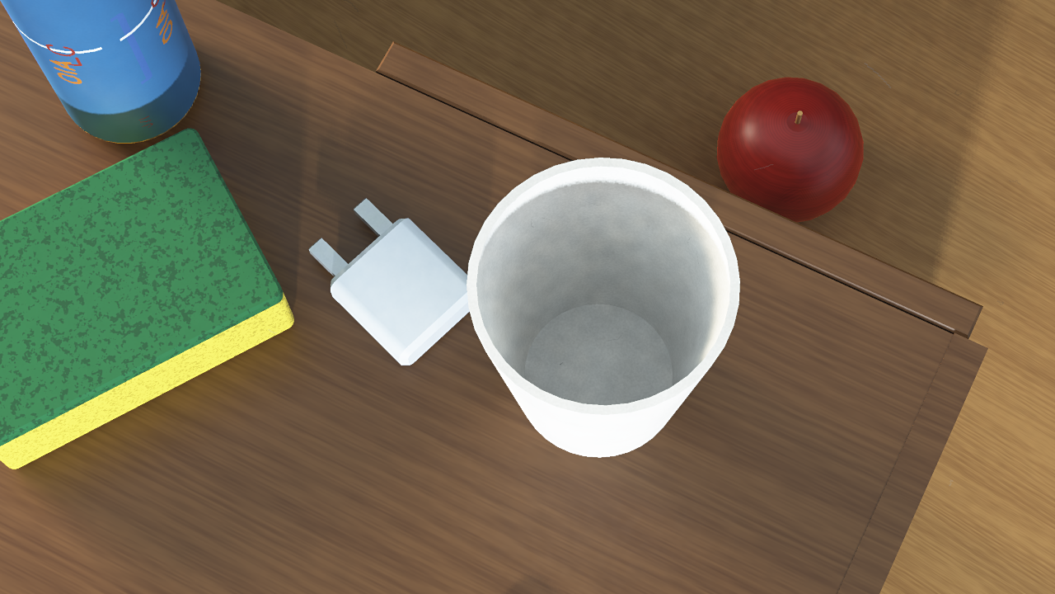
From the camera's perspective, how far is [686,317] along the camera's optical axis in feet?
2.053

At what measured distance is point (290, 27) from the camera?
3.277ft

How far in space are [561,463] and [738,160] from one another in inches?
11.95

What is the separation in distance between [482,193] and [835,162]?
0.903 ft

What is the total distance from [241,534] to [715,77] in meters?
0.441

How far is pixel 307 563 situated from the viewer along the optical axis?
2.101 feet

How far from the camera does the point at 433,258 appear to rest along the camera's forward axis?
0.661 m

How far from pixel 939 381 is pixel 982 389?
28.0 cm

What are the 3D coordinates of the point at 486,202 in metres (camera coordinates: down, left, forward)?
(-0.035, 0.015, 0.684)

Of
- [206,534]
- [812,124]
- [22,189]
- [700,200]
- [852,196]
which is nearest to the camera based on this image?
[700,200]

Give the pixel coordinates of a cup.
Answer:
[602,299]

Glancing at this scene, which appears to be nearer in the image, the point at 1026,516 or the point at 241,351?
the point at 241,351

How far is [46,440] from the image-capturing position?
642mm

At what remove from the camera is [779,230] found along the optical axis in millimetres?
677

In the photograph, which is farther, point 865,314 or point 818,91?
point 818,91

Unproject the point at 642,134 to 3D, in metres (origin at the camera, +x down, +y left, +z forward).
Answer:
(-0.085, -0.060, 0.974)

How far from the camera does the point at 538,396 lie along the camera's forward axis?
55.5cm

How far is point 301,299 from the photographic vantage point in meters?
0.673
